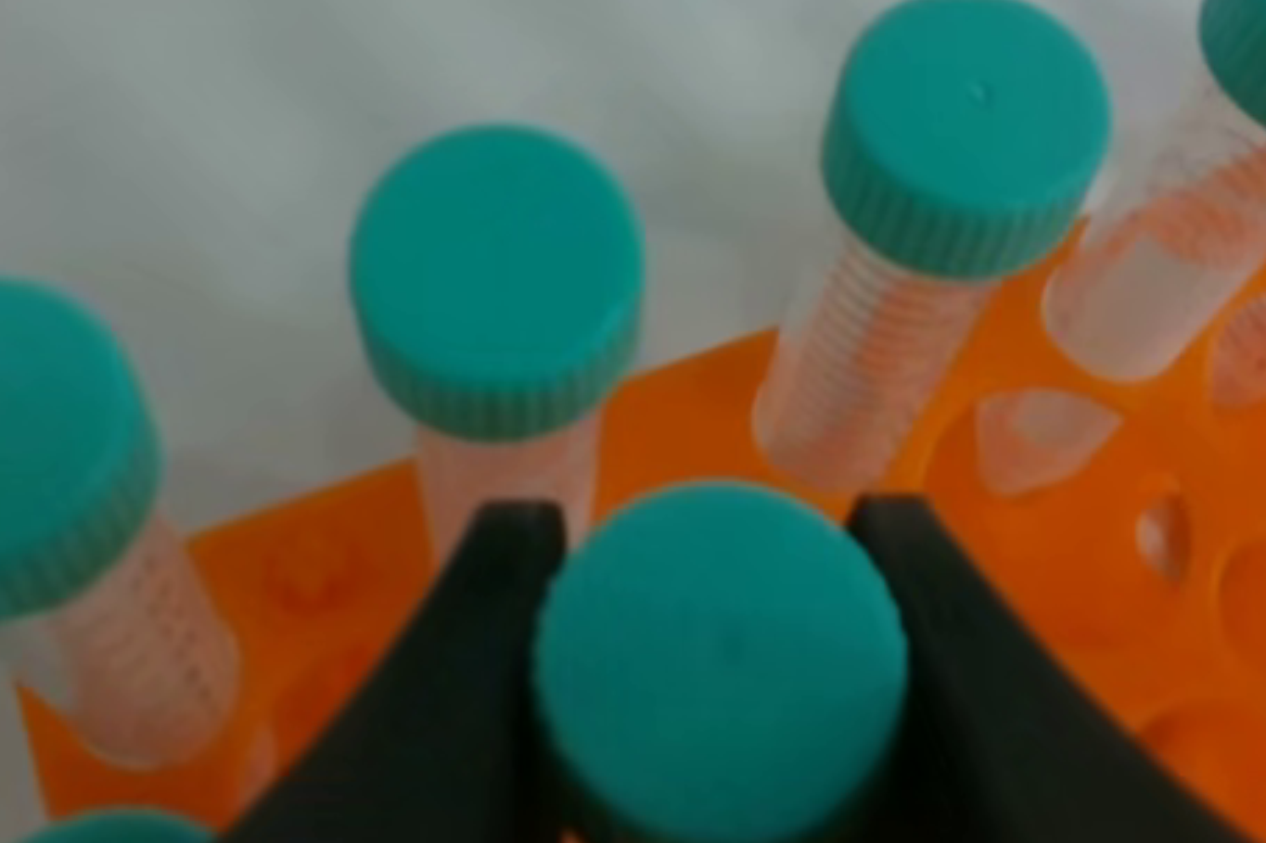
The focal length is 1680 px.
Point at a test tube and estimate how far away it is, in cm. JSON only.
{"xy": [716, 655], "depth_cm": 9.3}
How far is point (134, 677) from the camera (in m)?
0.14
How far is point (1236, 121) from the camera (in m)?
0.15
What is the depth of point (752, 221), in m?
0.26
